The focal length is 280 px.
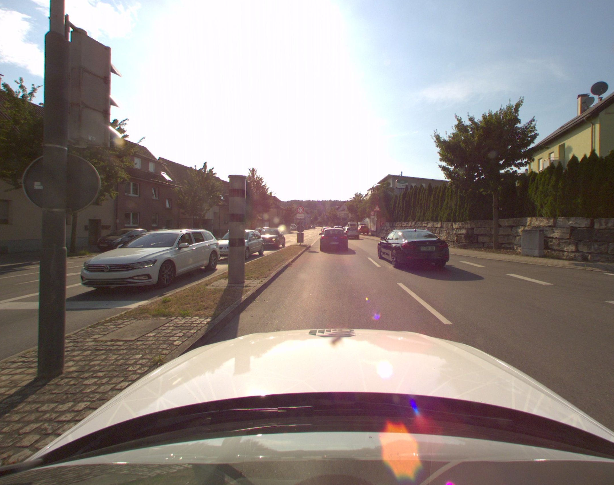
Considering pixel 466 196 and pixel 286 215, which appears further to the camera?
pixel 286 215

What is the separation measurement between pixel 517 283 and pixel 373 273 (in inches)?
150

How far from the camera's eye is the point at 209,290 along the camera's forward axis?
643cm

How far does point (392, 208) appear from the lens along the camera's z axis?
32157mm

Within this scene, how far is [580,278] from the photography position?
6939 mm

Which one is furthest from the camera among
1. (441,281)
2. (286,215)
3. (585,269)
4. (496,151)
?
(286,215)

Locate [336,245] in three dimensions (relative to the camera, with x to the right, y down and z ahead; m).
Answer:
(1.79, 0.14, 16.40)

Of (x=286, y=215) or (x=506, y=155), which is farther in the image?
(x=286, y=215)

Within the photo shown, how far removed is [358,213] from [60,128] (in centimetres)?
4845

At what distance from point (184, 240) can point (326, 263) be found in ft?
17.6

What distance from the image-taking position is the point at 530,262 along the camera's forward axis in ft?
32.2

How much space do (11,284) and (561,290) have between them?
48.0 ft

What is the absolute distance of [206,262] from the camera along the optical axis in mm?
9635

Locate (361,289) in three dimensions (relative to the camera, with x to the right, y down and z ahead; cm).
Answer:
(136, 112, 680)

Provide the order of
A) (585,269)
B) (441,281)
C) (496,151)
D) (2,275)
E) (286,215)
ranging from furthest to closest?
1. (286,215)
2. (496,151)
3. (2,275)
4. (585,269)
5. (441,281)

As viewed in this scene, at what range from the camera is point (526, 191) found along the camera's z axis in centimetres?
1472

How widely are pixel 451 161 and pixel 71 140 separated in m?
15.6

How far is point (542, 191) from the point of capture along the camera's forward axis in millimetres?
12720

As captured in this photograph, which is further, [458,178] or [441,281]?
[458,178]

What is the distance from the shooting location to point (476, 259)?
1137 cm

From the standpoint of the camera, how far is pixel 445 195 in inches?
798

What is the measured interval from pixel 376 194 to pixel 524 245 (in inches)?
996

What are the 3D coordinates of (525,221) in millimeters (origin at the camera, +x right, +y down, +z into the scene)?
(11664, -1114, 13885)
